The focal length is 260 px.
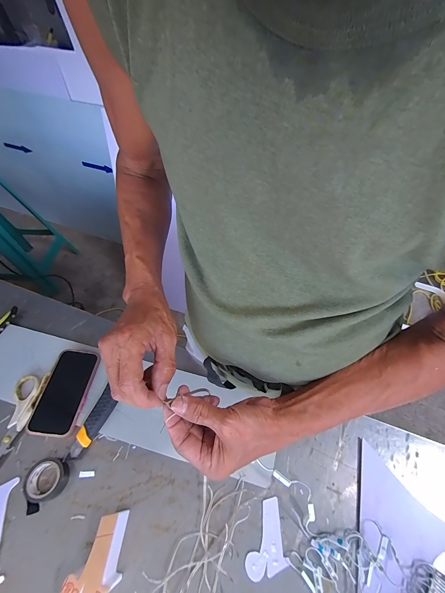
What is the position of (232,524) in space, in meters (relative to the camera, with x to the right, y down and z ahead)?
(0.015, 0.327, 0.358)

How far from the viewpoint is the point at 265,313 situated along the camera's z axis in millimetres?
258

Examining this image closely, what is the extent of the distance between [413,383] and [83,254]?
6.067ft

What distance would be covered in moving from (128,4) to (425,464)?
0.635 meters

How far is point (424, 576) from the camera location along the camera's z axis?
12.45 inches

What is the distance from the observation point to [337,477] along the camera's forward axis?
0.390 m

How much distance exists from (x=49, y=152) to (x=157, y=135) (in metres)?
1.767

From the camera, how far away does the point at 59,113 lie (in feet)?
4.833

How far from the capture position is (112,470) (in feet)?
1.380

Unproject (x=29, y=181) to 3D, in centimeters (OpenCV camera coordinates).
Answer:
(-112.0, -66.9, 157.8)

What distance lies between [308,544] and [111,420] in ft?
1.178

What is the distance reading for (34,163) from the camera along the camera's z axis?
5.229 feet

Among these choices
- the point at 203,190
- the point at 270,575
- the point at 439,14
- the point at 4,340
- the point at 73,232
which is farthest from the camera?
the point at 73,232

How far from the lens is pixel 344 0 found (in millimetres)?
107

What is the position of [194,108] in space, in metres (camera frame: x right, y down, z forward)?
(-0.019, -0.132, 0.186)

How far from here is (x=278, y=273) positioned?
0.251 metres

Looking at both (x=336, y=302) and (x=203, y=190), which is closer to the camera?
(x=203, y=190)

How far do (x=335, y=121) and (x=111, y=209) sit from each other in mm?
1925

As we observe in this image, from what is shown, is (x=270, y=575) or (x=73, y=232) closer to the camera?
(x=270, y=575)

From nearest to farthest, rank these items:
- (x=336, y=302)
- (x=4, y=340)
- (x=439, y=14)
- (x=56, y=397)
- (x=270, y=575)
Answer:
1. (x=439, y=14)
2. (x=336, y=302)
3. (x=270, y=575)
4. (x=56, y=397)
5. (x=4, y=340)

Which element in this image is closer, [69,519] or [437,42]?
[437,42]

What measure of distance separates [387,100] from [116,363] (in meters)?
0.281

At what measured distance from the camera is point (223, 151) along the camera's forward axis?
7.45 inches
